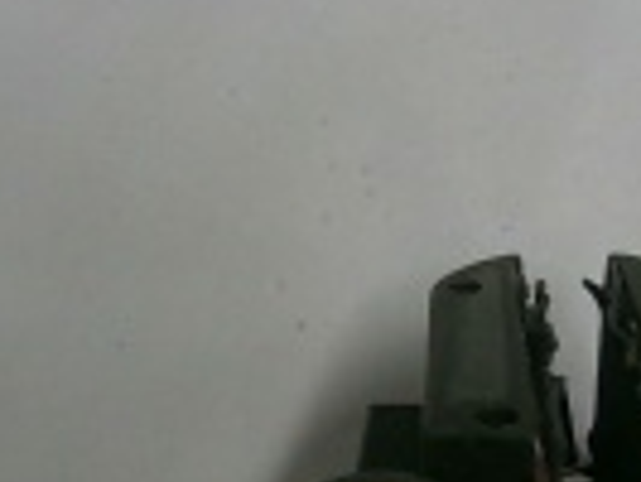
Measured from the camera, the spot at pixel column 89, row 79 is 5.0 inches away.
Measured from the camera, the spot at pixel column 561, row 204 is 4.8 inches away.
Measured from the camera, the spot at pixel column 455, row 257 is 4.6 inches away.
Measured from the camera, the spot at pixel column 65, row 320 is 4.4 inches away.
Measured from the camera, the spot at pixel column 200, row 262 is 4.5 inches away.
